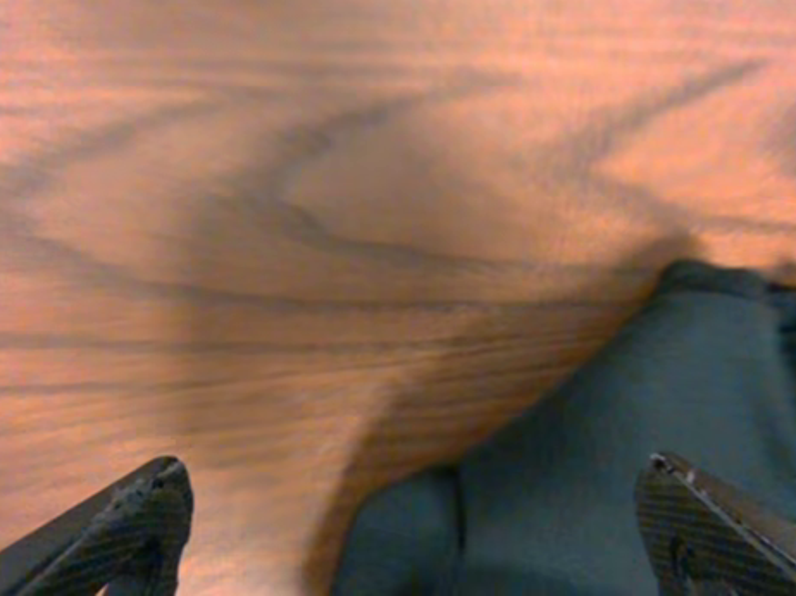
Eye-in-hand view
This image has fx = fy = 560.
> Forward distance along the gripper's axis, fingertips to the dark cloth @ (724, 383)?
The dark cloth @ (724, 383) is 75 millimetres ahead.
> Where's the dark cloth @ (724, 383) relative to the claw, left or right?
Right, I think.
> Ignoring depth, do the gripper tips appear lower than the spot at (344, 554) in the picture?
No.
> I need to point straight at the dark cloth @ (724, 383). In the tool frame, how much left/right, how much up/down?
Move the gripper 98 millimetres right and 33 millimetres down.
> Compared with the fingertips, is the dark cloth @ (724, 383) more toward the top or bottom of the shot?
The dark cloth @ (724, 383) is closer to the top edge than the fingertips.
